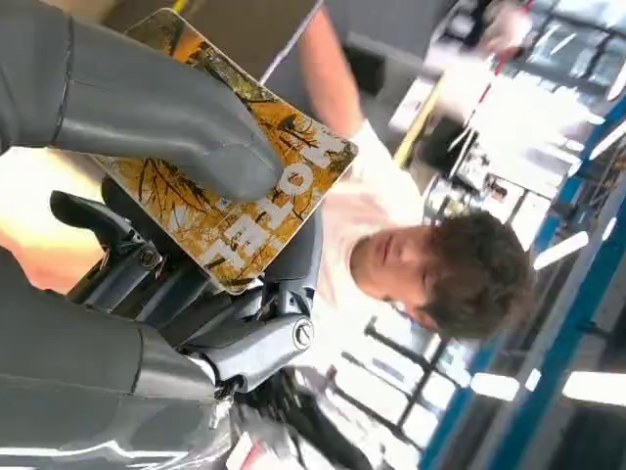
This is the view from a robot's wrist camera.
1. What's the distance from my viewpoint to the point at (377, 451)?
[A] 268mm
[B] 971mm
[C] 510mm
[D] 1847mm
D
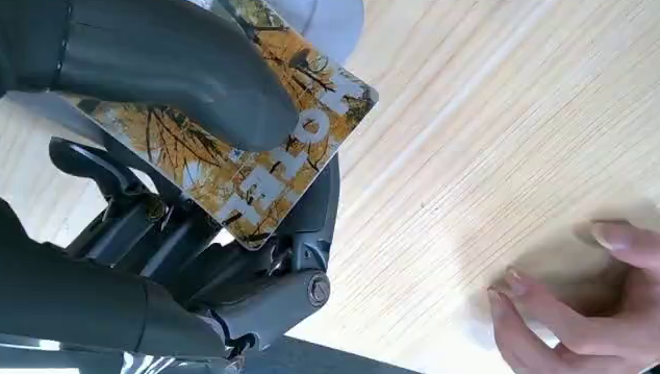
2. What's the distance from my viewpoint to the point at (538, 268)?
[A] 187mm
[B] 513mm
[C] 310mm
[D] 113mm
C
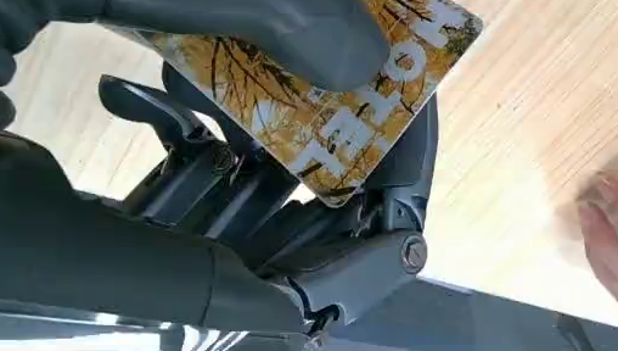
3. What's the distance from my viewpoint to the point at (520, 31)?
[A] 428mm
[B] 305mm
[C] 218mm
C
